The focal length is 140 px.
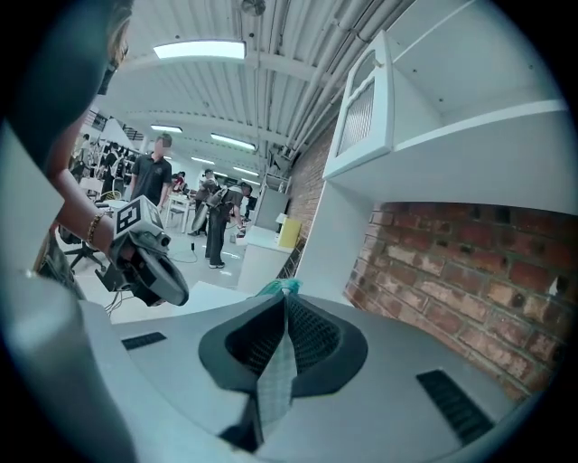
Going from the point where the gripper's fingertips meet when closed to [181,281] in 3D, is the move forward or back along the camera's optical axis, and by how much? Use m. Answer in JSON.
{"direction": "forward", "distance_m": 0.071}

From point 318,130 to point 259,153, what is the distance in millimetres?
2453

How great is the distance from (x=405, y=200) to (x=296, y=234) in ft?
4.154

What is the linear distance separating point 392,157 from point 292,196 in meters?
2.653

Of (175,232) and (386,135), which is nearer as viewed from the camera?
(386,135)

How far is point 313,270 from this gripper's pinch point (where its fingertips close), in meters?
0.438

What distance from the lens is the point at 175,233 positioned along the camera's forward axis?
9.626 ft

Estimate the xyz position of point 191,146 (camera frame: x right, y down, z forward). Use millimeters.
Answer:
(-3212, -2696, 3498)

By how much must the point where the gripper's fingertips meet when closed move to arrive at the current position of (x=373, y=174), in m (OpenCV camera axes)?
(0.223, -0.191, 0.195)

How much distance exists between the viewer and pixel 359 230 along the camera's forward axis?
0.528 meters

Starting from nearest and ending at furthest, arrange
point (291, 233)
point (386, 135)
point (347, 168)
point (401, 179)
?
1. point (386, 135)
2. point (401, 179)
3. point (347, 168)
4. point (291, 233)

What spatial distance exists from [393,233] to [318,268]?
13.07 inches

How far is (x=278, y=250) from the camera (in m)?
1.375

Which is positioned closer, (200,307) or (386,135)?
(386,135)

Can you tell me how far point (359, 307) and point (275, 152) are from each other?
4146 millimetres

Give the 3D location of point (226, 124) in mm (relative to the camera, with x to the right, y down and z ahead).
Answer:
(-1470, -2439, 2575)

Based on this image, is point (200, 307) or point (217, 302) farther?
point (217, 302)

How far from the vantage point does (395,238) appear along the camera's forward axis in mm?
448

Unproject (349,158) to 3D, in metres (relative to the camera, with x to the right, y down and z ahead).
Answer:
(0.154, -0.177, 0.309)

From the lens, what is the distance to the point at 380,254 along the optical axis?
19.54 inches

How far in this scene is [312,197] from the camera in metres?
1.510

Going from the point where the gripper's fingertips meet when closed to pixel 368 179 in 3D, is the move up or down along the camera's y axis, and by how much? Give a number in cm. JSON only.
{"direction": "up", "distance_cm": 19.1}

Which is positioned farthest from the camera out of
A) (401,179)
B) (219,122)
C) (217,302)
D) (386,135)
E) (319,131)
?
(219,122)

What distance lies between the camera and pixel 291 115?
213.4cm

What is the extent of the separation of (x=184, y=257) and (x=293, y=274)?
2268 mm

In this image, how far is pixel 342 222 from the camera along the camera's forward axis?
0.509 metres

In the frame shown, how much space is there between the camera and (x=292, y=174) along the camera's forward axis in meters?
3.507
